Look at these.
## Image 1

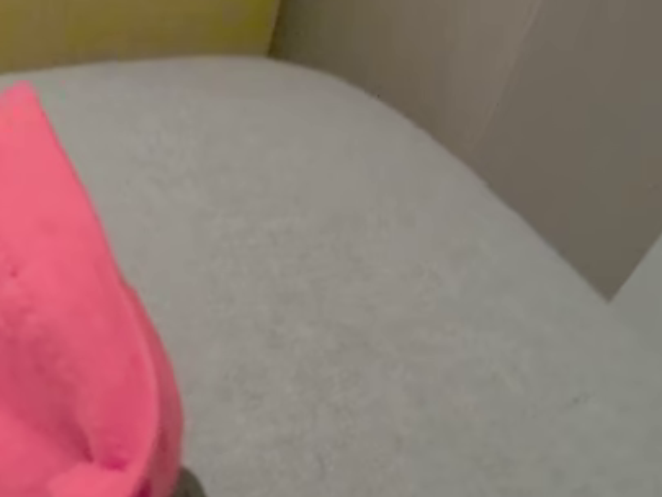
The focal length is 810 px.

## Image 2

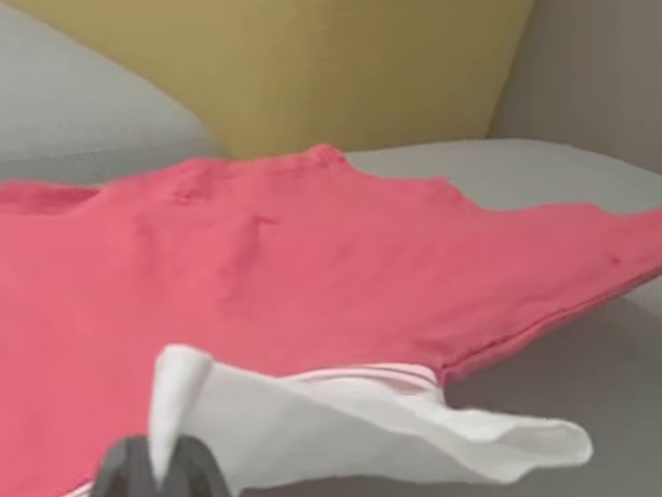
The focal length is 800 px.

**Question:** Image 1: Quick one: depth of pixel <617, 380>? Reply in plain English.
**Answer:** About 32.0 cm from the camera.

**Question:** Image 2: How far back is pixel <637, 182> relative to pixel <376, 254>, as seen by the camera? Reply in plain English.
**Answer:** Estimated 34.2 cm.

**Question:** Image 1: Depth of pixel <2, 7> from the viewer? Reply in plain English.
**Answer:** Roughly 43.6 cm.

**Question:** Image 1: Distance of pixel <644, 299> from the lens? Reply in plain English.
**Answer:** It's roughly 69.2 cm from the lens.

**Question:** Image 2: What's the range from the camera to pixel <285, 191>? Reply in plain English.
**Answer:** The depth is 48.3 cm.

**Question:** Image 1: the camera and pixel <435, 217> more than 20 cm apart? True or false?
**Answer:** True.

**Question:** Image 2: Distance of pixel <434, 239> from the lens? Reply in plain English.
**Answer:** It's about 42.3 cm away.

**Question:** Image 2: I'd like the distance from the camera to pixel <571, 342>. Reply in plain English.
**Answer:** That's 43.2 cm.

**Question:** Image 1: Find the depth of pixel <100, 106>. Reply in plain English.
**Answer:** 38.0 cm from the camera.

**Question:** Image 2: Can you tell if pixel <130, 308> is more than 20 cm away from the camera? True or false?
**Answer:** True.

